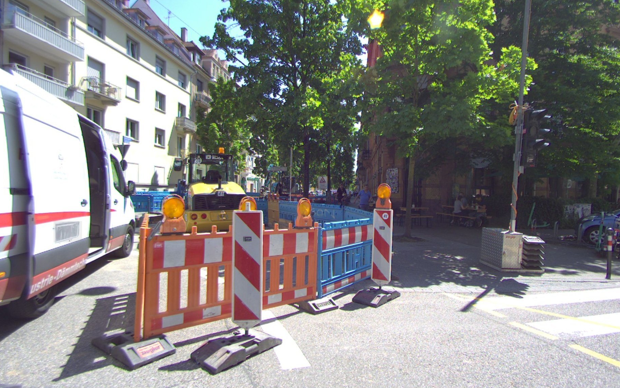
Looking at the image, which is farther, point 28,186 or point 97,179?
point 97,179

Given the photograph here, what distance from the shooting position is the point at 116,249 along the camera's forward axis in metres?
5.90

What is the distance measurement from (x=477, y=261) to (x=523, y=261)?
0.88m

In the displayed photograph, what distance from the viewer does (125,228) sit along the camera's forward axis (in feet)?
20.3

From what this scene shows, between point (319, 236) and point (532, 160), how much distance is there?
5.28m

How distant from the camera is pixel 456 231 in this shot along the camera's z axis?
12057mm

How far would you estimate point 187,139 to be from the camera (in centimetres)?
3659

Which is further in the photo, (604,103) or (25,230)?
(604,103)

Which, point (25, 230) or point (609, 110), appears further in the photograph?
point (609, 110)

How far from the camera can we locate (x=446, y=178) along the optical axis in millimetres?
17783

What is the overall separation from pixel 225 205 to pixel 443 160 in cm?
1013

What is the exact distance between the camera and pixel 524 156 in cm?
712

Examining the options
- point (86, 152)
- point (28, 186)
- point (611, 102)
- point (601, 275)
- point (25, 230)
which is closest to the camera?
point (25, 230)

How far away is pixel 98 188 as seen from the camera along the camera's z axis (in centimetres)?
442

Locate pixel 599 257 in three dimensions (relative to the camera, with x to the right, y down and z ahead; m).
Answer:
(7.38, 1.54, 8.40)

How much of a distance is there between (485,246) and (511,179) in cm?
721

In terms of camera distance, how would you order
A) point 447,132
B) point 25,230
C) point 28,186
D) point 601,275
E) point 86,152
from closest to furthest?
point 25,230
point 28,186
point 86,152
point 601,275
point 447,132

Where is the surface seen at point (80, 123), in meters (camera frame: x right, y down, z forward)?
(-2.74, -0.81, 4.04)

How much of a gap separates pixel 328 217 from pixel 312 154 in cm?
1238

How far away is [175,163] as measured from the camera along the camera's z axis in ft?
111

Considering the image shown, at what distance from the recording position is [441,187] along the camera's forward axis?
18.0 metres

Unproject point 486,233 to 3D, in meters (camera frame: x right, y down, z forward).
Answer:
(6.20, 1.33, 11.60)

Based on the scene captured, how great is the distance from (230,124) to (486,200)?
2660 centimetres
